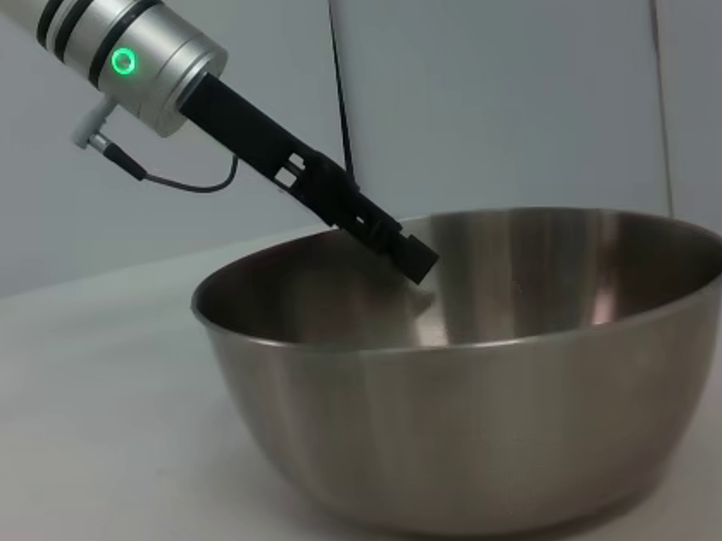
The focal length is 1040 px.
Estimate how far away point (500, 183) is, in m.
0.817
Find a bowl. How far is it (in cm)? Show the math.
Location: (490, 414)
Endpoints: (229, 388), (711, 360)
Size in pixels = sqrt((711 - 229)^2 + (388 - 360)^2) = 483 px
Physical size ≈ 17.5 cm
Depth = focal length * physical size / size in pixels = 1040 * 17.5 / 483 = 37.7 cm
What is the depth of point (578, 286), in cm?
48.1
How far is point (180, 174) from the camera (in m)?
0.905
